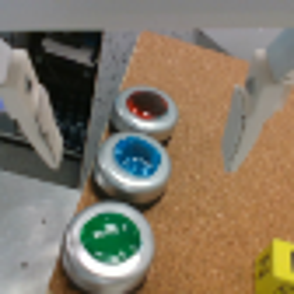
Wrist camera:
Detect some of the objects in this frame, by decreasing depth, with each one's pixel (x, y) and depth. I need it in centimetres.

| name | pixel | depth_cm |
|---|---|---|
| red push button | [145, 103] | 37.6 |
| blue push button | [134, 155] | 32.5 |
| yellow block | [274, 271] | 28.3 |
| green push button | [110, 239] | 26.7 |

